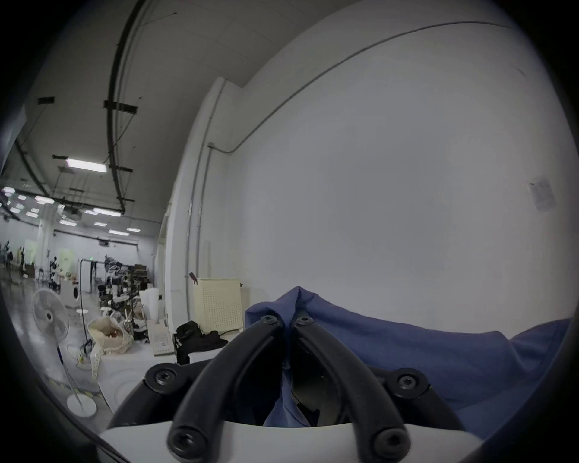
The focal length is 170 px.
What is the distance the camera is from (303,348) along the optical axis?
7.2 cm

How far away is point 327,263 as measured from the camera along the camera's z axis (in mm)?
993

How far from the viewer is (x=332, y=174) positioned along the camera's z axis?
41.14 inches

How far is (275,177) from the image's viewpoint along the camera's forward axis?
57.63 inches

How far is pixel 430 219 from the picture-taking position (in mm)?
618

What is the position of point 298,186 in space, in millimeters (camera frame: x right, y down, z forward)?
(64, -345, 1247)

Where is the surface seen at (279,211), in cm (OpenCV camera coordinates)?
(-8.0, -16.7, 135.8)

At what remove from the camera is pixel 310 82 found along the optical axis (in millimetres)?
1328

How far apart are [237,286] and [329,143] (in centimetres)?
134.4

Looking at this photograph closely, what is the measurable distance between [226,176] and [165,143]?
239.3cm

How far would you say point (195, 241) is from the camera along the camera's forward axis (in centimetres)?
180.9

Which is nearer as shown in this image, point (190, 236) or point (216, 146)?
point (190, 236)

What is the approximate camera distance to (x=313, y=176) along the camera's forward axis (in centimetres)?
116.0

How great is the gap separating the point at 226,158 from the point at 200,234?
124.7cm

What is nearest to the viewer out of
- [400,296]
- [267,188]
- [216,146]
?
[400,296]

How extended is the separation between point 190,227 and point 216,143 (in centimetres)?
140.9

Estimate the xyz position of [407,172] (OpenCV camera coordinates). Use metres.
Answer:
(0.601, -0.308, 0.712)

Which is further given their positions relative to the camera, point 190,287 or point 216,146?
point 216,146

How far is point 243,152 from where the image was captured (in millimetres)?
2019

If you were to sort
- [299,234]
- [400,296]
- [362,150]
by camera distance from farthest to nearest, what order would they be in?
[299,234]
[362,150]
[400,296]

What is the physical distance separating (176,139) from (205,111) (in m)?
1.420

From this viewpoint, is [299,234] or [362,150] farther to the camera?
[299,234]

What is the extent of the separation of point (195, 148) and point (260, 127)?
0.988 m
